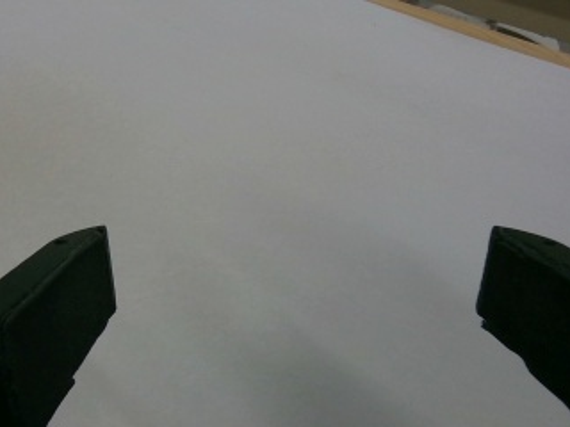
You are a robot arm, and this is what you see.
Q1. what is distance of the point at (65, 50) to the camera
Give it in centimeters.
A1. 25.9

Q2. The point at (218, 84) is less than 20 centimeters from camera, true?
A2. No

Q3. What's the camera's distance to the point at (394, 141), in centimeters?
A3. 23.2

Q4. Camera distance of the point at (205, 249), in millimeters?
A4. 163

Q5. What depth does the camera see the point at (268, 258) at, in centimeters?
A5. 16.4

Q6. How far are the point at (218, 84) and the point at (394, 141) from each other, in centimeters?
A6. 11.8

